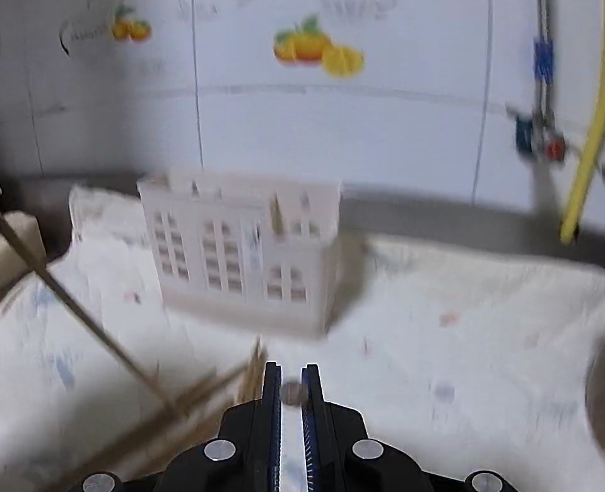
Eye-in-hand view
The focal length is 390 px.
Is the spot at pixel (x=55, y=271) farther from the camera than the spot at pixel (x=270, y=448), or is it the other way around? the spot at pixel (x=55, y=271)
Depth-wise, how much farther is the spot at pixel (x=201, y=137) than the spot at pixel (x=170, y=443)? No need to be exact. about 205 mm
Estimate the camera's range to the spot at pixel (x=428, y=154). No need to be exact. about 405 mm
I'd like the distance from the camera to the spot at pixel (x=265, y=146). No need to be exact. about 449 mm
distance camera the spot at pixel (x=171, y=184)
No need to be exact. about 403 mm
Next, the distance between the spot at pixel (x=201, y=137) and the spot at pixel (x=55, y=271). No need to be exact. about 270 mm
